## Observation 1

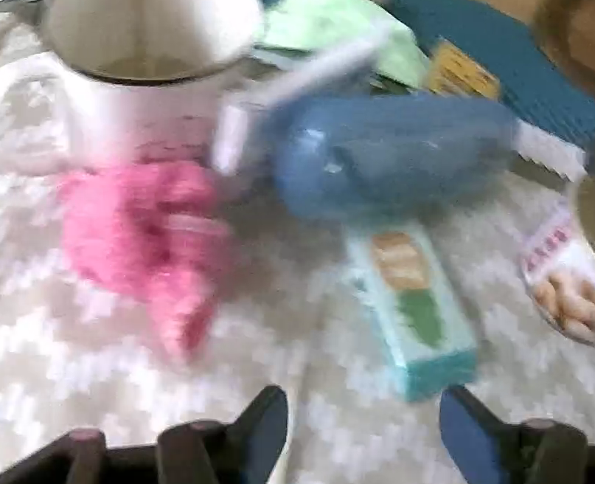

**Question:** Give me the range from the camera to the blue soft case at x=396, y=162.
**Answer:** Roughly 9.1 inches.

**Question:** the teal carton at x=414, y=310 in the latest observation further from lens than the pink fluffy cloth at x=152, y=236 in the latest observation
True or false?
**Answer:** True.

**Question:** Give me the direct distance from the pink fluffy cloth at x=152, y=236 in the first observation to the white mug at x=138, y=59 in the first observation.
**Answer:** Just about 3.5 inches.

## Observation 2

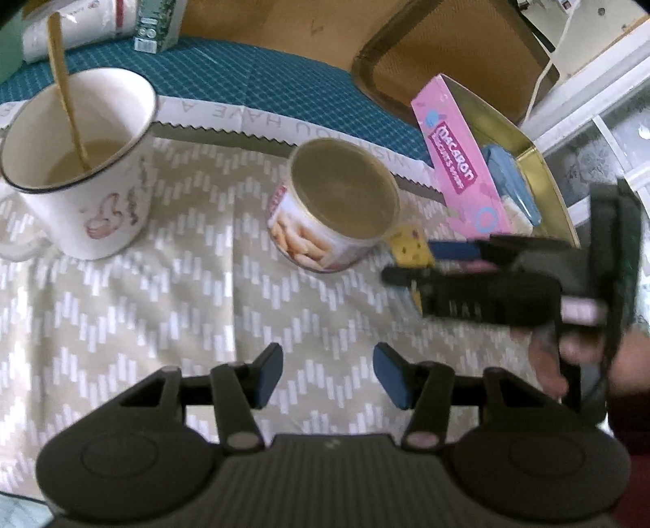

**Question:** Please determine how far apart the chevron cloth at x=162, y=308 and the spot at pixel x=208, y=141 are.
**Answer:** approx 5.5 inches

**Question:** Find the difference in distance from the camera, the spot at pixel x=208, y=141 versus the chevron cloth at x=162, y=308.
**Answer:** Around 2.1 inches, I think.

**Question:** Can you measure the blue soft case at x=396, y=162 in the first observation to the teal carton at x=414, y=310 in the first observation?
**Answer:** Roughly 2.6 inches in a straight line.

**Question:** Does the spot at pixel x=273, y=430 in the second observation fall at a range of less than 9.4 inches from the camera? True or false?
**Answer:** True.

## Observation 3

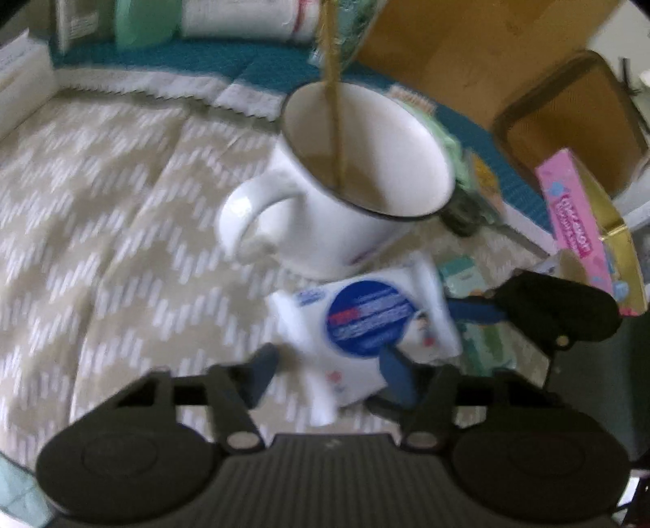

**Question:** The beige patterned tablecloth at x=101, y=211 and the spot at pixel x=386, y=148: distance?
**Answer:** The distance is about 7.0 inches.

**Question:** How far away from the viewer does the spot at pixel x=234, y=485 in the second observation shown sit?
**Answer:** 1.7 inches, roughly.

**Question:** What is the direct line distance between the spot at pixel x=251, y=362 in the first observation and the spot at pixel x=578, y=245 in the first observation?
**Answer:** ~6.3 inches

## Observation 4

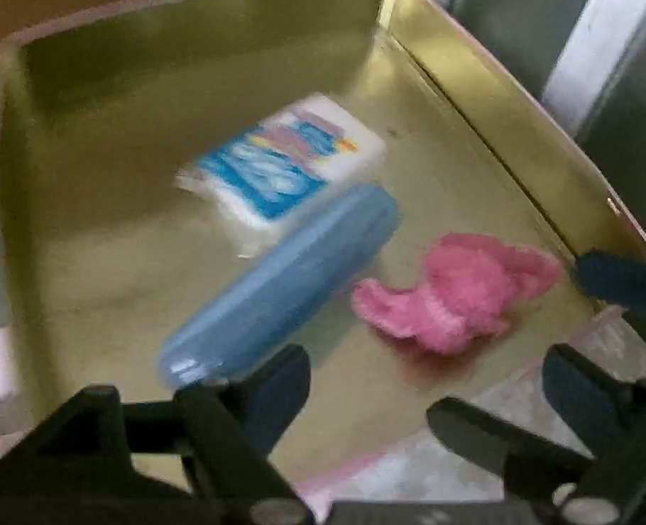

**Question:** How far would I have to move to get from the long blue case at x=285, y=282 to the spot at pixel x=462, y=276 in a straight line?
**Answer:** Estimated: 3.3 inches.

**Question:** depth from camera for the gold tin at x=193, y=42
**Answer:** Looks like 13.7 inches.

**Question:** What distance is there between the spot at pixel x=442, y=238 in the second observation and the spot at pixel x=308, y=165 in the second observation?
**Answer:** About 7.0 inches apart.

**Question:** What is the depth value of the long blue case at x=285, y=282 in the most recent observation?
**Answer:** It's about 9.4 inches away.

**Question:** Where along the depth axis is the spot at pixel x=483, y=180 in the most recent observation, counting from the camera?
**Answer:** Somewhere near 13.2 inches.

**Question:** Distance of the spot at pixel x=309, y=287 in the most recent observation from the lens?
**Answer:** Maybe 9.6 inches.

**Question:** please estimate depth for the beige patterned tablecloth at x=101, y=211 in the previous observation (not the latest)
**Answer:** Depth: 5.6 inches.

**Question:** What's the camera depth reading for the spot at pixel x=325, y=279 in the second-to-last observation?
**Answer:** I'd estimate 7.0 inches.

